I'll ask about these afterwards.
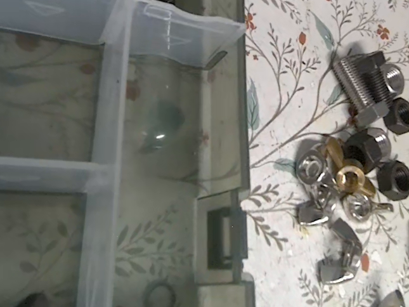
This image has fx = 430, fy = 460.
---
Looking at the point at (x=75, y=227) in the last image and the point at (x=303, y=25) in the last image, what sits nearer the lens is the point at (x=75, y=227) in the last image.
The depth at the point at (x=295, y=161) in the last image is 282 mm.
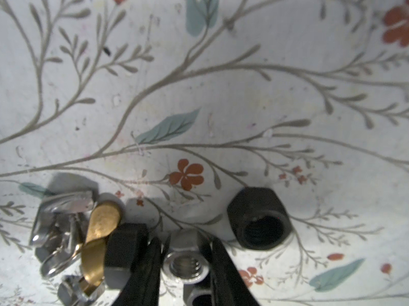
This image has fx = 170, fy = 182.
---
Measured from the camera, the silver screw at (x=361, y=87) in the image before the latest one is 303 mm away.
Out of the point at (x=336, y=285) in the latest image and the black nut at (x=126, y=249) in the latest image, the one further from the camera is the point at (x=336, y=285) in the latest image.
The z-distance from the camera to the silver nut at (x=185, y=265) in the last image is 87 mm.
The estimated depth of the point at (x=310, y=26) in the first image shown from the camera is 312 mm.
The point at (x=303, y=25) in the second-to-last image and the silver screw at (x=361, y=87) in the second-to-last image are 62 mm apart.
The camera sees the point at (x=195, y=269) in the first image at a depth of 238 mm.
